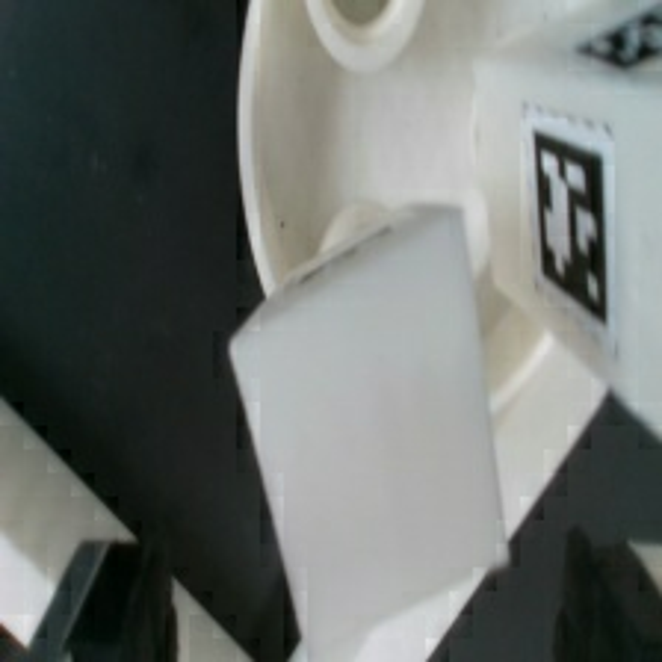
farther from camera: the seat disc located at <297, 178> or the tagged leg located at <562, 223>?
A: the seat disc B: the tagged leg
A
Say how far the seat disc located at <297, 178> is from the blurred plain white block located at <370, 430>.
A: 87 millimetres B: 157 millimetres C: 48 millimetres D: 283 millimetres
A
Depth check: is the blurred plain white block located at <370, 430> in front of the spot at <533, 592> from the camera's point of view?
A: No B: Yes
B
